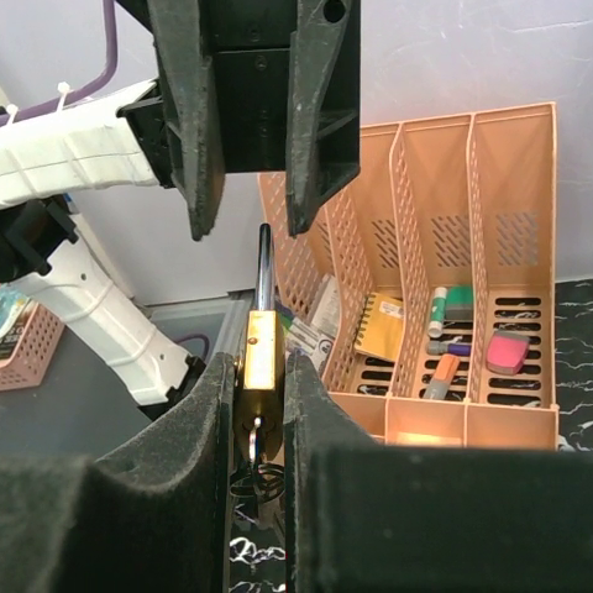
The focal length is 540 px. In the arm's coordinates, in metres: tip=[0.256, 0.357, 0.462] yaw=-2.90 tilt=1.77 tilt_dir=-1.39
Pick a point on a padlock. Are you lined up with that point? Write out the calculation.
Padlock: at (262, 353)
Spot straight below the gripper: (265, 365)
Offset right in the image ≈ 0.003 m
Offset up in the image ≈ -0.011 m (measured parallel to the ground, though from here the point appears above the landing spot)
Image right, in the arm's axes = (cos(yaw), sin(yaw)) = (cos(-2.90), sin(-2.90)) = (-0.971, -0.239)
Image up, in the arm's axes = (-sin(yaw), cos(yaw)) = (0.239, -0.971)
Move = offset right · image right + offset up · image up = 0.003 · (-0.971, -0.239) + (-0.011) · (0.239, -0.971) = (-0.006, 0.010) m
Target = tip + move = (0.256, 0.357) + (-0.006, 0.010) = (0.250, 0.367) m
Length of the move = √((-0.006)² + 0.010²) = 0.012 m
Lined up (within 0.02 m)? 0.012 < 0.02, so yes
